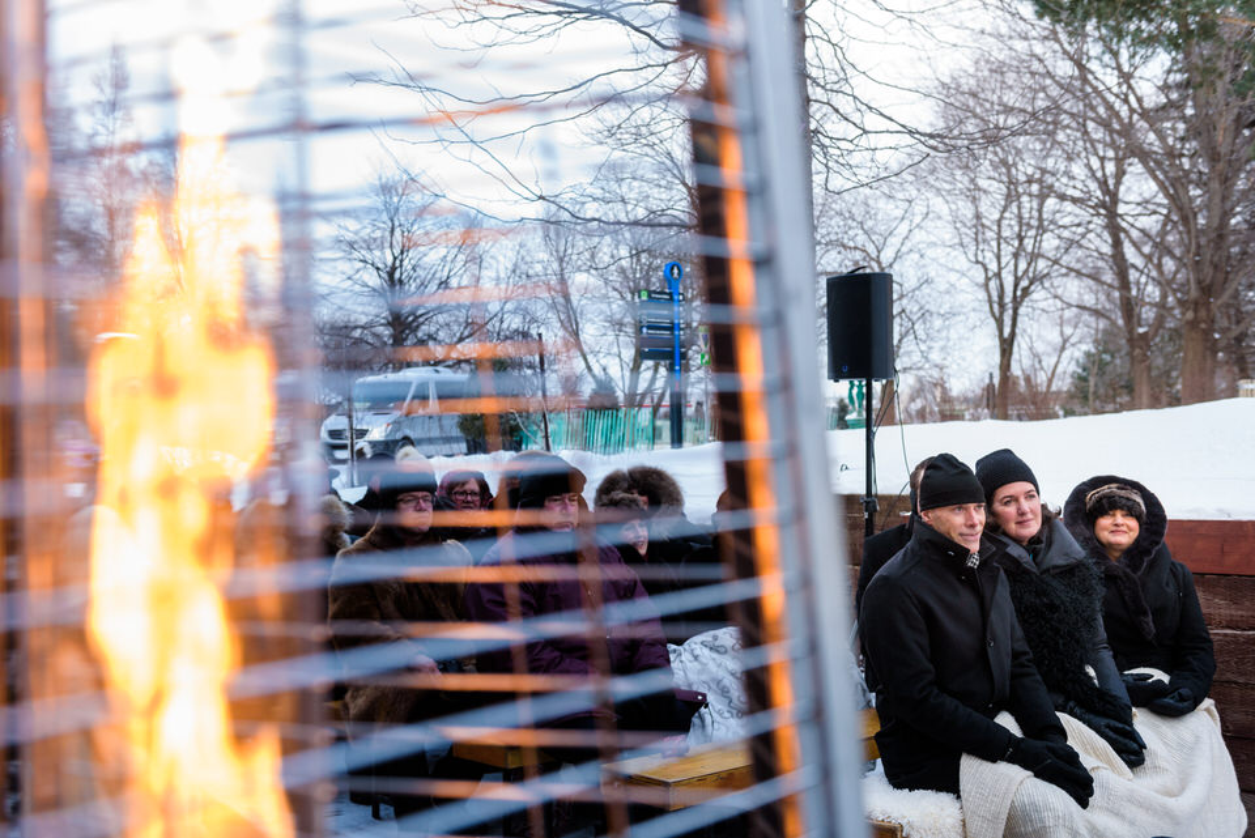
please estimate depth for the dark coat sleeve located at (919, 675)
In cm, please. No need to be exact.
472 cm
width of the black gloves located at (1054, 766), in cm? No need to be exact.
11 cm
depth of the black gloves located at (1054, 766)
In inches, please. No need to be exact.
183 in
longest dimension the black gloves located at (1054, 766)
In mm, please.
258 mm
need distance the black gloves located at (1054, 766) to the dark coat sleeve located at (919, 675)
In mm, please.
432 mm
